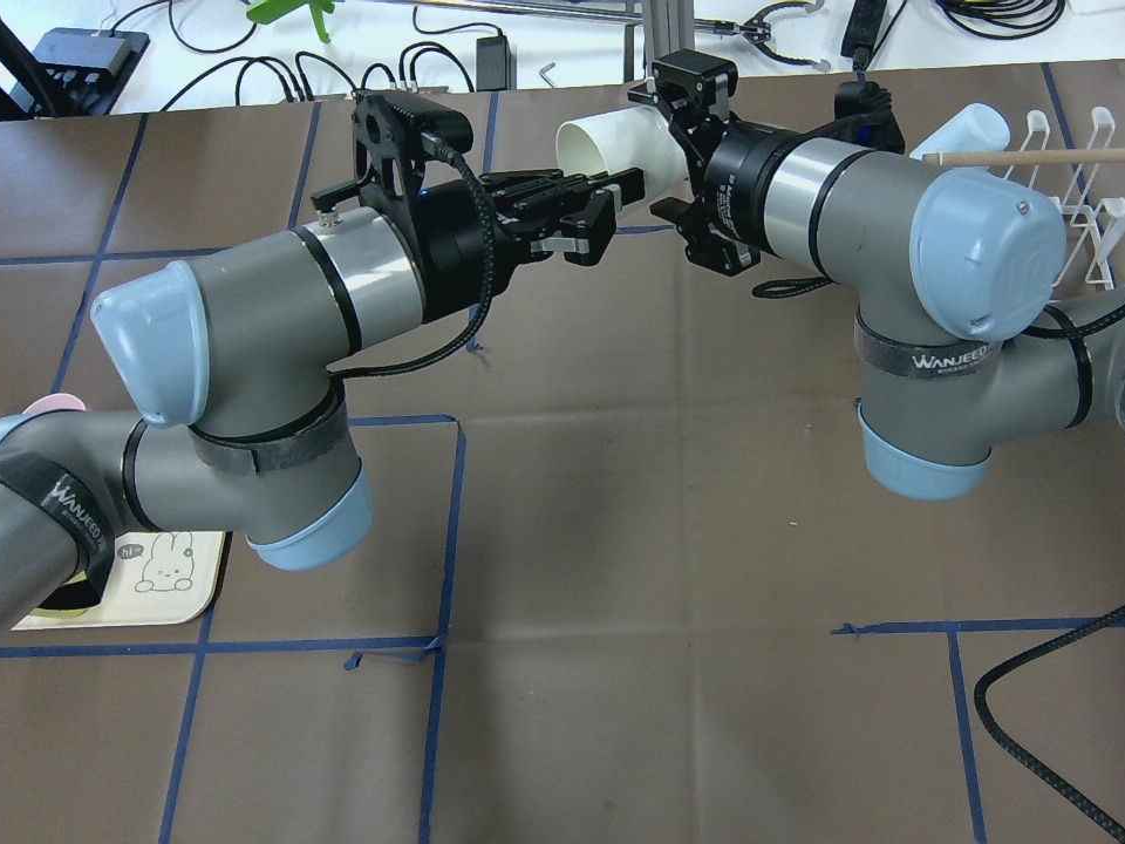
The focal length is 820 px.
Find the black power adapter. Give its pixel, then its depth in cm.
(496, 58), 121.7 cm
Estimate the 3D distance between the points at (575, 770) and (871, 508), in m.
0.379
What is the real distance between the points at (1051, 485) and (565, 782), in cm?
55.5
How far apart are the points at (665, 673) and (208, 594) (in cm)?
46.9
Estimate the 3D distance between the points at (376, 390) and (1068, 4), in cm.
112.7
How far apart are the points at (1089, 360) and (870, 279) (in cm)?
13.7
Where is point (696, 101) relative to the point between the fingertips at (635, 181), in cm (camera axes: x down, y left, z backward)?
-3.3, -4.1, 5.8
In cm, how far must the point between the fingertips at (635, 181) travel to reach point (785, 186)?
15.2
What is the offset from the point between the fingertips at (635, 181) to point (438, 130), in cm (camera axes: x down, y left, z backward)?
2.0, 9.5, 15.8
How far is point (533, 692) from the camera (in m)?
0.773
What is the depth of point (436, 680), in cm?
78.0
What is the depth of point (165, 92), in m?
1.220
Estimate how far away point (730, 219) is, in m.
0.507
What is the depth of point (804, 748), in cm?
73.9
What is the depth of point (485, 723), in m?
0.766
